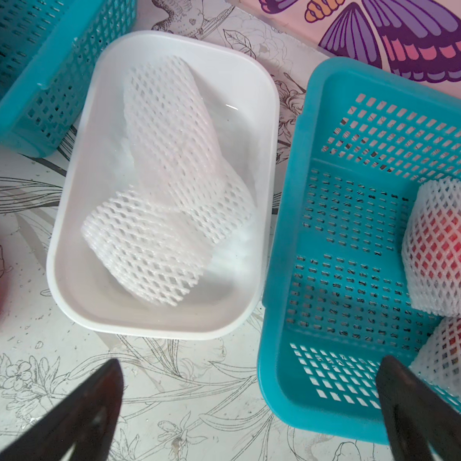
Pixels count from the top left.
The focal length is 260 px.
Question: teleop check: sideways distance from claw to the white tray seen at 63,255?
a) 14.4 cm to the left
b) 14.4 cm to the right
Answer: a)

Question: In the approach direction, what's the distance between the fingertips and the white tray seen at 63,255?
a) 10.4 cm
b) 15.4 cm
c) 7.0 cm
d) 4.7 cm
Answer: a)

